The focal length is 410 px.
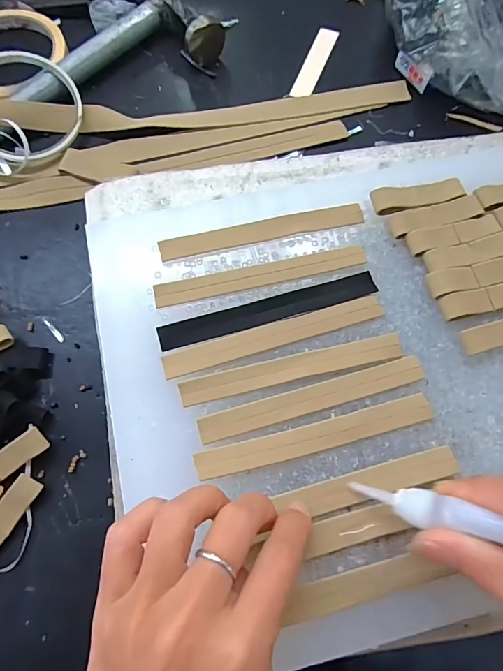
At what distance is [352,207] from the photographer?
0.870 feet

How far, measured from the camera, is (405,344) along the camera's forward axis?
9.53 inches

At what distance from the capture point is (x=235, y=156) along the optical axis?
1.079 ft

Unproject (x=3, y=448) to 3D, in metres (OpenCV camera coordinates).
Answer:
(-0.149, 0.068, 0.247)

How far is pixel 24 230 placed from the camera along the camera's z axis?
1.005 ft

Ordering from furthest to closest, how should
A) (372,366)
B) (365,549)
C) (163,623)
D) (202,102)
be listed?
1. (202,102)
2. (372,366)
3. (365,549)
4. (163,623)

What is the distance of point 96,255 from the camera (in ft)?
0.816

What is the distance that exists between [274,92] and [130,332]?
0.836ft

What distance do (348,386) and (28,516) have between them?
0.207 meters

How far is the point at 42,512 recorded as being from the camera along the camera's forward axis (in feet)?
0.822

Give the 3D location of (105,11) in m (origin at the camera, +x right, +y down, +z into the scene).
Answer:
(-0.129, -0.287, 0.359)

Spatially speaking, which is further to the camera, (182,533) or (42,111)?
(42,111)

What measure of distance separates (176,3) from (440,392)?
375mm

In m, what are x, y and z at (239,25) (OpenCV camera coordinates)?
(-0.010, -0.280, 0.367)

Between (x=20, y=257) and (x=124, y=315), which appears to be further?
(x=20, y=257)

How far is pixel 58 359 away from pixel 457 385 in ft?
0.833

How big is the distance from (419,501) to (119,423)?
0.155 meters

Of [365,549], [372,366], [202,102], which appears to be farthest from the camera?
[202,102]

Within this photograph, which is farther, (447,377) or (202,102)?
(202,102)

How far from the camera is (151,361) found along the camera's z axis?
231 mm

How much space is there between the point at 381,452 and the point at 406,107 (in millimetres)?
295

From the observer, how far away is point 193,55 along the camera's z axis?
13.70 inches

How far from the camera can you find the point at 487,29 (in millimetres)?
295
